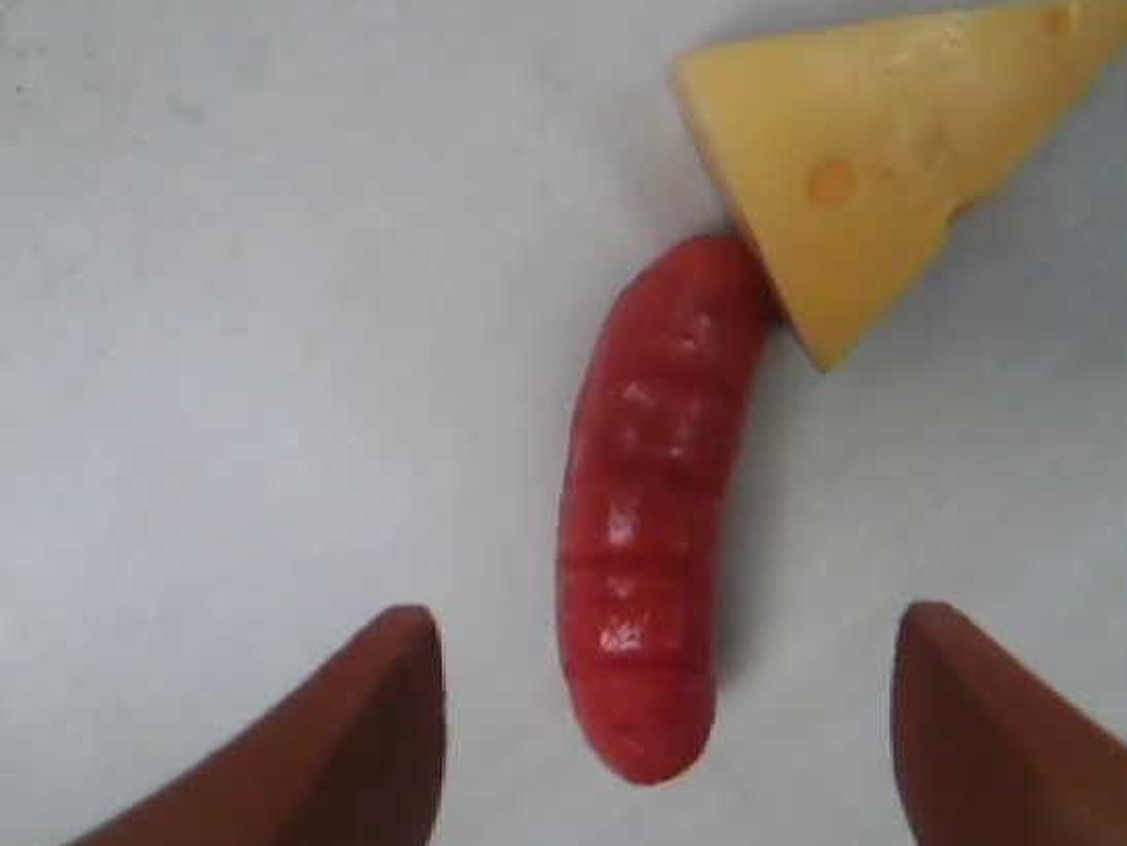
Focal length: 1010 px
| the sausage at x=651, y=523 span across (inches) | 1.0 |
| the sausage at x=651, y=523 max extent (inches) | 3.6 |
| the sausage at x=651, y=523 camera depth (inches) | 6.3 |
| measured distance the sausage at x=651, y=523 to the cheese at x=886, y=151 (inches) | 2.6 |
